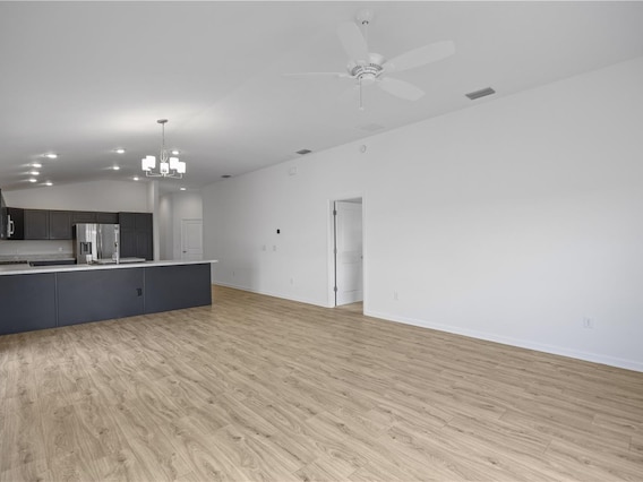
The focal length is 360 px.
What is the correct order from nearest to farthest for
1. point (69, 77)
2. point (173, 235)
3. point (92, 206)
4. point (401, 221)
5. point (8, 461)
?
point (8, 461) → point (69, 77) → point (401, 221) → point (92, 206) → point (173, 235)

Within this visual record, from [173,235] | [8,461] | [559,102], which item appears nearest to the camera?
[8,461]

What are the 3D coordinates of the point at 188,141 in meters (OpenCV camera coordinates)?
(-2.07, -1.55, 5.71)

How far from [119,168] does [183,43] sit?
5.82m

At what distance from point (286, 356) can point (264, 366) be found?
34 centimetres

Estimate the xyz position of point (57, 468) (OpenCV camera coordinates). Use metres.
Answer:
(-1.48, 1.28, 2.08)

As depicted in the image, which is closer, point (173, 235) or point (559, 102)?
point (559, 102)

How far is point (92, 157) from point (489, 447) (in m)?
6.97

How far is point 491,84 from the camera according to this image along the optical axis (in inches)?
151

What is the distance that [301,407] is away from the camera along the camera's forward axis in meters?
2.77

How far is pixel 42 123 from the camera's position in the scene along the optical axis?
4192mm

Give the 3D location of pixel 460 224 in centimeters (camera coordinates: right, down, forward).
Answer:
(184, -22, 471)

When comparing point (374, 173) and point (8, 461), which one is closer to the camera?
point (8, 461)

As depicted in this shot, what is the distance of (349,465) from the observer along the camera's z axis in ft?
6.73

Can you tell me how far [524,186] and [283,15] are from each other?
321cm

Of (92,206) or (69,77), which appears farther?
(92,206)

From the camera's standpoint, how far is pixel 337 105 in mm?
4366

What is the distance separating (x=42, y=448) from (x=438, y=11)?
12.8 ft

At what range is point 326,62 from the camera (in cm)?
324

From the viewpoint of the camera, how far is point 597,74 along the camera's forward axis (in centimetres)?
355

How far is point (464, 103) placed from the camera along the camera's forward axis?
438cm

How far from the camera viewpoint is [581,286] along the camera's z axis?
3680 millimetres

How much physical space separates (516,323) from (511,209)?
135 centimetres
